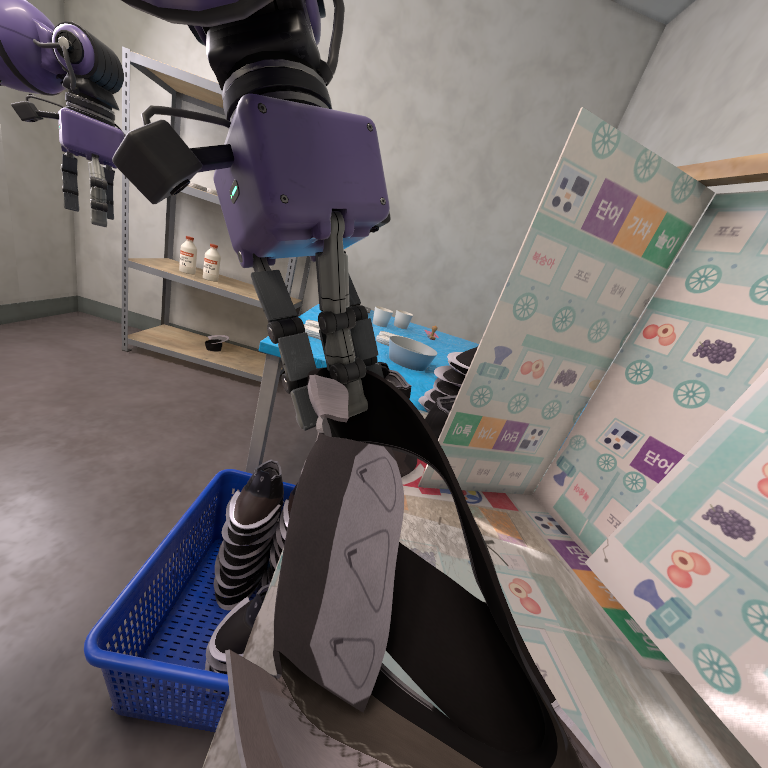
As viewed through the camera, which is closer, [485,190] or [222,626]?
[222,626]

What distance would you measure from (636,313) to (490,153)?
6.801 ft

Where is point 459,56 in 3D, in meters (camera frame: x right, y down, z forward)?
(0.442, -1.917, 1.867)

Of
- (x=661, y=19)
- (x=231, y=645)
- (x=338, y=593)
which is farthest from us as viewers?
(x=661, y=19)

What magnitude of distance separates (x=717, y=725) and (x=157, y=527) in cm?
139.2

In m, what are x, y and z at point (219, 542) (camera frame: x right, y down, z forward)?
(-0.580, 0.559, 1.126)

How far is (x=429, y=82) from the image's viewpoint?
75.32 inches

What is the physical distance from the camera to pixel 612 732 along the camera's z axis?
304 mm

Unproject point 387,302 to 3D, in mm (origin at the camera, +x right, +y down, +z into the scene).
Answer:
(26, -611, 2393)

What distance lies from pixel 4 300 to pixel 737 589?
125.95 inches

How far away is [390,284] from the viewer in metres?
2.345

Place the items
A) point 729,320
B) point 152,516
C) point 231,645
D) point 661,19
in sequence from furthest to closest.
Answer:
point 661,19 → point 152,516 → point 231,645 → point 729,320

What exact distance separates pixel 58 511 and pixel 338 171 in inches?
58.48

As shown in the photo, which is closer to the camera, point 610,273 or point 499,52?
point 610,273

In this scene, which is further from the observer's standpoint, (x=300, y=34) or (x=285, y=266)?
(x=285, y=266)

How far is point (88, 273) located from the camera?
2357 mm

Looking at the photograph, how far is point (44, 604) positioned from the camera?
33.02 inches

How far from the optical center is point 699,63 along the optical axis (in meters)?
1.481

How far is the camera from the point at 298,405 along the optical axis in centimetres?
21.9

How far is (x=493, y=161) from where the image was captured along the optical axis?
2053 mm

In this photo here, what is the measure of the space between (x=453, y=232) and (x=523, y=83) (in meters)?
0.879

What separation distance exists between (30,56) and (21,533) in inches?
47.63

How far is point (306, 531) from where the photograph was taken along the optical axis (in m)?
0.158
